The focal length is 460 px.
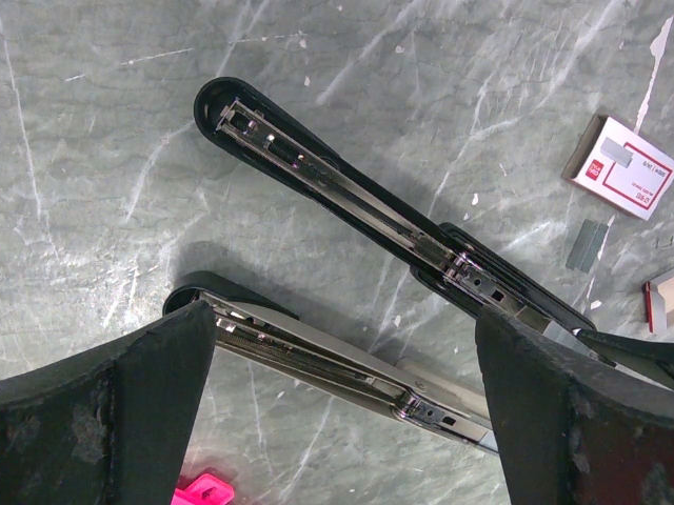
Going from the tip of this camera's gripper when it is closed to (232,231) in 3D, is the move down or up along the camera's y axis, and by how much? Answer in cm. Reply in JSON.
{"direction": "up", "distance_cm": 2.8}

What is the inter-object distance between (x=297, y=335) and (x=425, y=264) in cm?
7.3

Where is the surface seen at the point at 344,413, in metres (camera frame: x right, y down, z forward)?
(0.005, 0.100, 0.282)

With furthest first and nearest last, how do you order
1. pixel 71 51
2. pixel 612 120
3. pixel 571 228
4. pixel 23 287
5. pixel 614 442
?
pixel 571 228
pixel 612 120
pixel 23 287
pixel 71 51
pixel 614 442

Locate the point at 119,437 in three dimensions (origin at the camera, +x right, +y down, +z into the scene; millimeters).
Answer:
(-44, 37, 93)

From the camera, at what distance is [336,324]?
25.8cm

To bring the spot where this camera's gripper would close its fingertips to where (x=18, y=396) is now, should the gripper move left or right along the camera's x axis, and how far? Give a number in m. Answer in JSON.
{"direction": "left", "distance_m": 0.052}

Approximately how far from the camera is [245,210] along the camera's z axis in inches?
8.81

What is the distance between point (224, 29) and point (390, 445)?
26.0 centimetres

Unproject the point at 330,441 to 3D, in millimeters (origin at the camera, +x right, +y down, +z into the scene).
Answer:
(-4, 119, 287)

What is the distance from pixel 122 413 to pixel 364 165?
0.165 m

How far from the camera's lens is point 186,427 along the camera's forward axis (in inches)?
5.01

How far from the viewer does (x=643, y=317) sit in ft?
1.034

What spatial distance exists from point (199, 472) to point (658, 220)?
0.332m

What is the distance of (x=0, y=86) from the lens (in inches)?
7.28

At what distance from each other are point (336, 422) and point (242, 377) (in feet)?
0.226

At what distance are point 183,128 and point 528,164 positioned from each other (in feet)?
0.595

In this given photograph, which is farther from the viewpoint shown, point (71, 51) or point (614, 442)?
point (71, 51)

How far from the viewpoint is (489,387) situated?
130 millimetres

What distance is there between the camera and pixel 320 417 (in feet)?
0.913

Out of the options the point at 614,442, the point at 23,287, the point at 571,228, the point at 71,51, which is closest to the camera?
the point at 614,442

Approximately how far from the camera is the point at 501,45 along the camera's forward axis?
0.733 ft

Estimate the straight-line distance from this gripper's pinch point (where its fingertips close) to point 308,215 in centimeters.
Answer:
9.2

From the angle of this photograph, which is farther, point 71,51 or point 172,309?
point 172,309

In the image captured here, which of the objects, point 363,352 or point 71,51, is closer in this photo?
point 71,51

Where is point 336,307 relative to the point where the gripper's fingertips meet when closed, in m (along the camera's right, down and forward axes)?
(-0.002, 0.012, 0.105)

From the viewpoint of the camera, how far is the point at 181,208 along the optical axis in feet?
0.711
